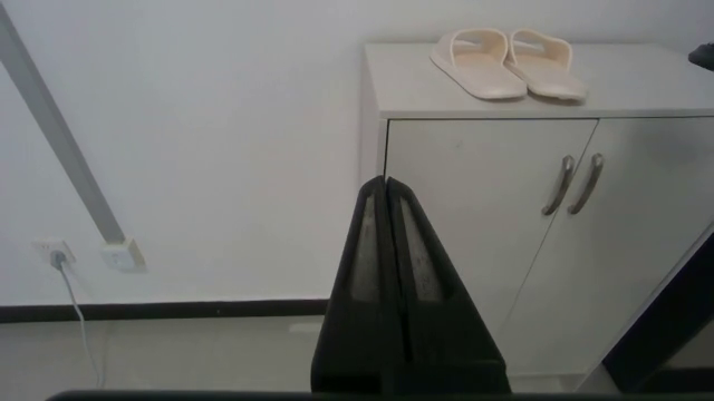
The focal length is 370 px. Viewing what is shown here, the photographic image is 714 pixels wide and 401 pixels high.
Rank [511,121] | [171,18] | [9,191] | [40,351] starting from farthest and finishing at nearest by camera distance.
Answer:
[40,351], [9,191], [171,18], [511,121]

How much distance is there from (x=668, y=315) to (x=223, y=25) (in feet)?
2.840

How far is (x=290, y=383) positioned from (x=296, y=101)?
22.28 inches

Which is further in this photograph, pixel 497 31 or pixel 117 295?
pixel 117 295

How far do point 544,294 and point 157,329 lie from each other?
0.799m

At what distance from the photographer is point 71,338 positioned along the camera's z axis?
0.795 metres

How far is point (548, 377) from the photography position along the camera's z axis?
2.525 ft

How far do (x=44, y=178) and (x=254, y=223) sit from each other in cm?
35.2

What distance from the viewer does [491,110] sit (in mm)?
332

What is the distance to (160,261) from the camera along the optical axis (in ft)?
2.396

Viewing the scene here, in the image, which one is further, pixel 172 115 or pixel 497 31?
pixel 172 115

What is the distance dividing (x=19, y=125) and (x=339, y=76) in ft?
1.608

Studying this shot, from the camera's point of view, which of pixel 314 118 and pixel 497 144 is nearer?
pixel 497 144

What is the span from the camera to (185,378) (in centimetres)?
75.2

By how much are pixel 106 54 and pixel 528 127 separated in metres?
0.547

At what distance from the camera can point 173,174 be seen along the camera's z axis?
24.05 inches

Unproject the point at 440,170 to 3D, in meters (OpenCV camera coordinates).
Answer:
(0.086, -0.034, 0.364)

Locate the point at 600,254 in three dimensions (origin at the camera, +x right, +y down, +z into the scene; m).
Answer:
(0.324, 0.066, 0.470)

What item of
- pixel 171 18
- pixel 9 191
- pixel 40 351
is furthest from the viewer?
pixel 40 351

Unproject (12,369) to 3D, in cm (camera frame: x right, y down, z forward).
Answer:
(-71.8, 34.7, 74.9)

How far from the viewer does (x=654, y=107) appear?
351 mm

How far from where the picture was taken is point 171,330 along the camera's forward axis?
817mm

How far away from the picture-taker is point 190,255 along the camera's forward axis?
2.386 feet
